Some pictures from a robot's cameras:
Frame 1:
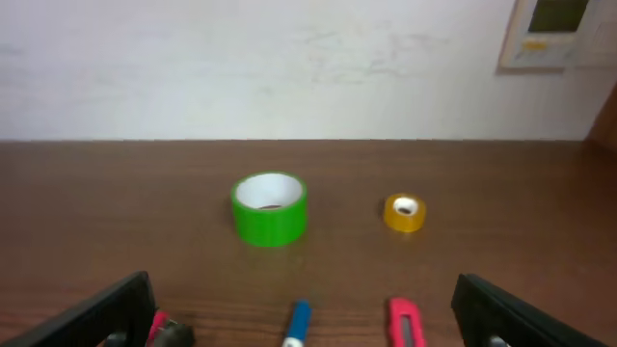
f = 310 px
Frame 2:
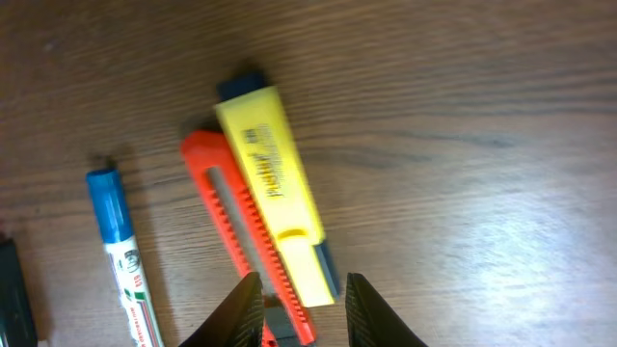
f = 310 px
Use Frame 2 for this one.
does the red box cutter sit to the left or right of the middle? left
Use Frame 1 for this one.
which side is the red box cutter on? right
